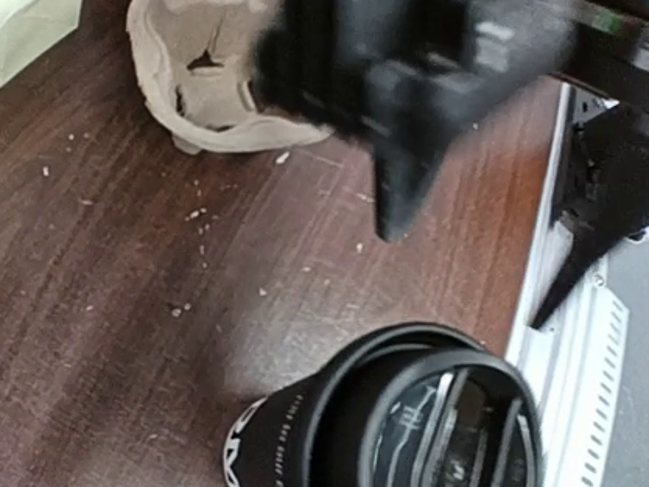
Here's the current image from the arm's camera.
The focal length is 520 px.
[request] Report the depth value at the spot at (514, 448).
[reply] 5.4 in.
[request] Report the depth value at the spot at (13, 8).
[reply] 6.6 in.
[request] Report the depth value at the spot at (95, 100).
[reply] 9.5 in.
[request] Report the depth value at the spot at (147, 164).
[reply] 9.6 in.
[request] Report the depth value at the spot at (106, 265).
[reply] 8.6 in.
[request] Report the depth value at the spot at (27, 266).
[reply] 8.0 in.
